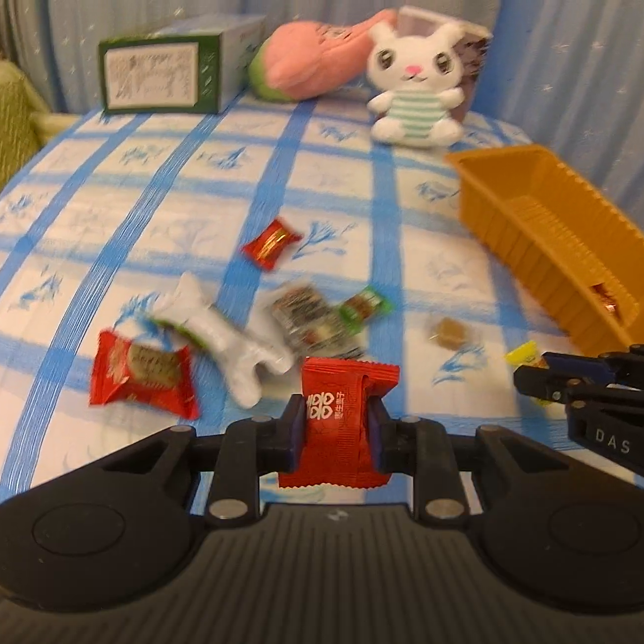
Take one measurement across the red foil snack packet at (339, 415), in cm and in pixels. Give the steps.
Physical span ≈ 5.1 cm
Endpoints: (333, 485), (345, 359)
Span in the image = √((345 − 333)² + (485 − 359)²) = 127 px
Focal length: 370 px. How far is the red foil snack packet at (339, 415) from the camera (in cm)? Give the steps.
Depth = focal length × physical span ÷ span in the image = 370 × 5.1 ÷ 127 = 14.9 cm
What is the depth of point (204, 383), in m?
0.226
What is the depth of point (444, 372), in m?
0.260
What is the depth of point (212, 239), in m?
0.305
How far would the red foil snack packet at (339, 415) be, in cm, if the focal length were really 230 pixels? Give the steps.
Depth = focal length × physical span ÷ span in the image = 230 × 5.1 ÷ 127 = 9.2 cm
